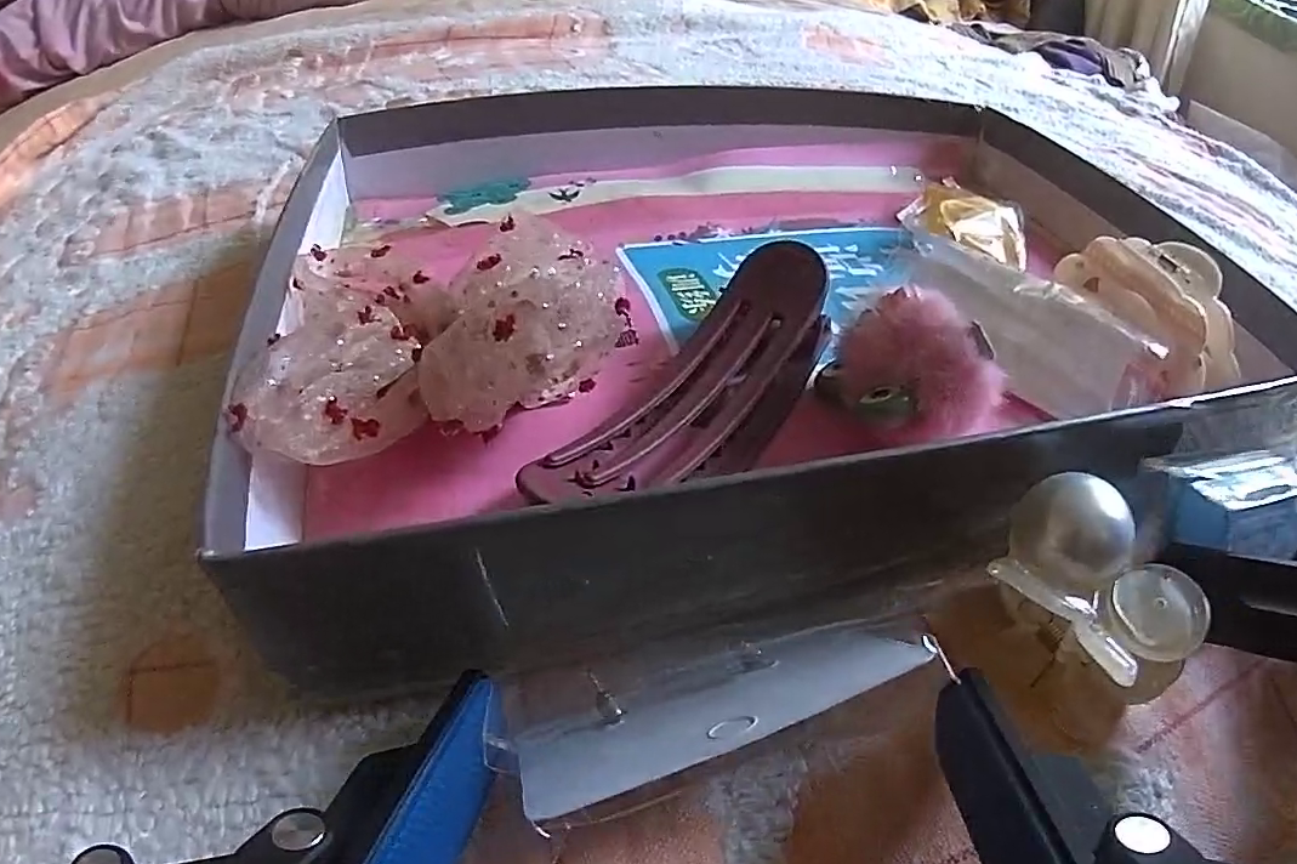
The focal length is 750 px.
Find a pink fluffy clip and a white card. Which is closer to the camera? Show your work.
Pink fluffy clip: pixel (911, 351), depth: about 15.2 cm
White card: pixel (677, 735), depth: about 11.7 cm
Compare the depths: 11.7 < 15.2
Closer to the camera: white card
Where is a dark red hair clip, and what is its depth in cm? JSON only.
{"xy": [704, 386], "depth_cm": 16.7}
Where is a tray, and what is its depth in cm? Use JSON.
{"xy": [717, 532], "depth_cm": 11.3}
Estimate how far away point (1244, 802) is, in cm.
11.5
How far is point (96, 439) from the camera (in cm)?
15.1
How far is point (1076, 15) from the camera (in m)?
1.400
